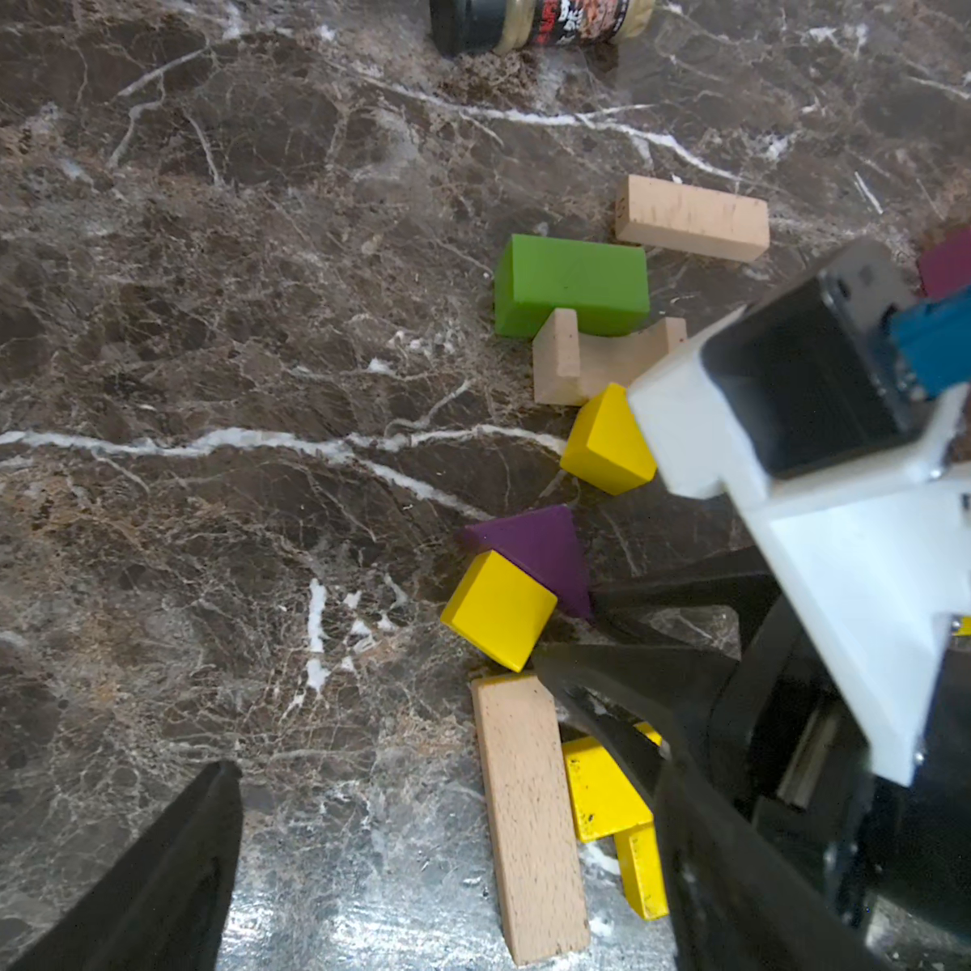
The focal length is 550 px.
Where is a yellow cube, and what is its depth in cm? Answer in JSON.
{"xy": [498, 608], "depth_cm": 19.7}
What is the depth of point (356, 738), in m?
0.208
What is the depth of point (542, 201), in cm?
26.8
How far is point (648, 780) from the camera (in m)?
0.167
